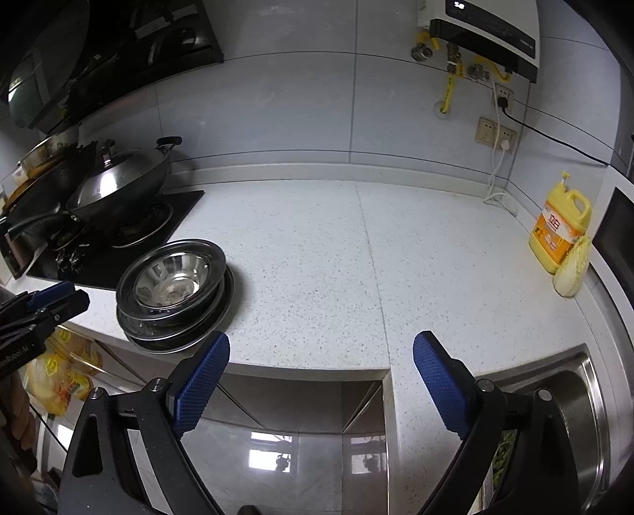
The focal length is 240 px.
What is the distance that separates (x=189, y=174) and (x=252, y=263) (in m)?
0.476

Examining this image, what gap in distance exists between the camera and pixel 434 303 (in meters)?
0.351

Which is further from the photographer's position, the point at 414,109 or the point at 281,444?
the point at 281,444

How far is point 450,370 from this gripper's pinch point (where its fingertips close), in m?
0.073

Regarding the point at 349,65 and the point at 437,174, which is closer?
the point at 349,65

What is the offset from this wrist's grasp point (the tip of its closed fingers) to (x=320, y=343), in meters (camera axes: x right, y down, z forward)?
(0.001, 0.062, 0.174)

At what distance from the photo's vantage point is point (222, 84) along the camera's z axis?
0.484 metres

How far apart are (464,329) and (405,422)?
17.3 cm

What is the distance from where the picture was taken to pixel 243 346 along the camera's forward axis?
0.295 meters

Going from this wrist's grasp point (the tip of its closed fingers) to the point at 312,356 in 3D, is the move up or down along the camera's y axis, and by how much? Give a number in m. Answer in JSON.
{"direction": "down", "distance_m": 0.074}

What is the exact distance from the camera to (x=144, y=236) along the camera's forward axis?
0.462 meters

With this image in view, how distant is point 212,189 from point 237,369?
555mm

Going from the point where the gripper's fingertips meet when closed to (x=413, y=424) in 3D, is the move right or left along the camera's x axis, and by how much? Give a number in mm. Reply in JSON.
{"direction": "right", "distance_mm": 106}

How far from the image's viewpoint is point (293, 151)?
63.2 cm

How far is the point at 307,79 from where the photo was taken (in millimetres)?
489

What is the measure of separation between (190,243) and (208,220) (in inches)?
6.87

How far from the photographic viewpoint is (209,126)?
56.8cm

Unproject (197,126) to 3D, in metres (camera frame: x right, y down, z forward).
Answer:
(-0.353, -0.411, 0.563)

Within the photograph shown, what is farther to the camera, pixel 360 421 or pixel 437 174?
pixel 437 174

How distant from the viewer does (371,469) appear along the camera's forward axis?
2.288 ft

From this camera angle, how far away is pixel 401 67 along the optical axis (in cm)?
44.5

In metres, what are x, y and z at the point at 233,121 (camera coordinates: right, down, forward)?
(-0.236, -0.406, 0.565)

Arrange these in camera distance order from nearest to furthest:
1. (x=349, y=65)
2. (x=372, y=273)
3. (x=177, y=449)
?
(x=177, y=449)
(x=372, y=273)
(x=349, y=65)

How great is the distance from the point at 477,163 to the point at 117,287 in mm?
945

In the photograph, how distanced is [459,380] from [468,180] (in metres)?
0.800

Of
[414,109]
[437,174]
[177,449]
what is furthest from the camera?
[437,174]

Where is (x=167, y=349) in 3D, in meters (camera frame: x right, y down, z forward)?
(-0.194, 0.106, 0.257)
